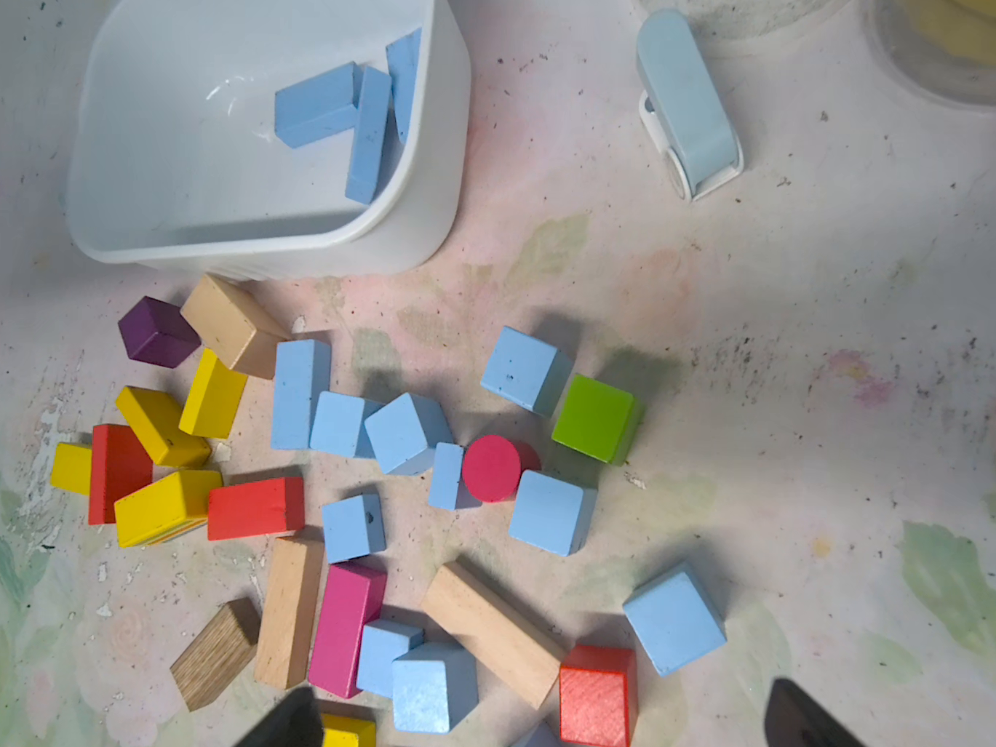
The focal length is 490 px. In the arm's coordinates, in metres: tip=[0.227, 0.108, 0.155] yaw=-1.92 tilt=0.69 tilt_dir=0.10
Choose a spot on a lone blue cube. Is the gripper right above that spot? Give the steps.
Lone blue cube: pixel (674, 619)
Spot straight below the gripper: (629, 595)
Offset right in the picture ≈ 0.019 m
Offset up in the picture ≈ -0.007 m
Picture right, in the arm's axes = (cos(yaw), sin(yaw)) = (cos(-1.92), sin(-1.92)) = (-0.342, -0.940)
Picture up, in the arm's axes = (-sin(yaw), cos(yaw)) = (0.940, -0.342)
Move = offset right × picture right + offset up × picture up = 0.019 × (-0.342, -0.940) + (-0.007) × (0.940, -0.342) = (-0.013, -0.015) m
Goal = tip + move = (0.227, 0.108) + (-0.013, -0.015) = (0.214, 0.093) m
Length of the move = √((-0.013)² + (-0.015)²) = 0.01985 m
Lined up (within 0.02 m)? 0.01985 < 0.02, so yes
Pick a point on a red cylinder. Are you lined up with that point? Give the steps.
Red cylinder: pixel (496, 468)
Spot straight below the gripper: (629, 595)
Offset right in the picture ≈ -0.060 m
Offset up in the picture ≈ 0.050 m
Picture right, in the arm's axes = (cos(yaw), sin(yaw)) = (cos(-1.92), sin(-1.92)) = (-0.342, -0.940)
Picture up, in the arm's axes = (-sin(yaw), cos(yaw)) = (0.940, -0.342)
Move = offset right × picture right + offset up × picture up = -0.060 × (-0.342, -0.940) + 0.050 × (0.940, -0.342) = (0.068, 0.039) m
Goal = tip + move = (0.227, 0.108) + (0.068, 0.039) = (0.295, 0.147) m
Length of the move = √(0.068² + 0.039²) = 0.078 m
Lined up (within 0.02 m)? 0.078 ≥ 0.02, so no
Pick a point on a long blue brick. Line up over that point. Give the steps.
Long blue brick: pixel (301, 393)
Spot straight below the gripper: (629, 595)
Offset right in the picture ≈ -0.191 m
Offset up in the picture ≈ 0.093 m
Picture right, in the arm's axes = (cos(yaw), sin(yaw)) = (cos(-1.92), sin(-1.92)) = (-0.342, -0.940)
Picture up, in the arm's axes = (-sin(yaw), cos(yaw)) = (0.940, -0.342)
Move = offset right × picture right + offset up × picture up = -0.191 × (-0.342, -0.940) + 0.093 × (0.940, -0.342) = (0.153, 0.148) m
Goal = tip + move = (0.227, 0.108) + (0.153, 0.148) = (0.380, 0.256) m
Length of the move = √(0.153² + 0.148²) = 0.213 m
Lined up before moving (within 0.02 m)? 0.213 ≥ 0.02, so no
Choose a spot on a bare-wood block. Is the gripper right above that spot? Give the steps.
Bare-wood block: pixel (234, 326)
Spot straight below the gripper: (629, 595)
Offset right in the picture ≈ -0.229 m
Offset up in the picture ≈ 0.130 m
Picture right, in the arm's axes = (cos(yaw), sin(yaw)) = (cos(-1.92), sin(-1.92)) = (-0.342, -0.940)
Picture up, in the arm's axes = (-sin(yaw), cos(yaw)) = (0.940, -0.342)
Move = offset right × picture right + offset up × picture up = -0.229 × (-0.342, -0.940) + 0.130 × (0.940, -0.342) = (0.201, 0.171) m
Goal = tip + move = (0.227, 0.108) + (0.201, 0.171) = (0.428, 0.279) m
Length of the move = √(0.201² + 0.171²) = 0.264 m
Lined up (within 0.02 m)? 0.264 ≥ 0.02, so no
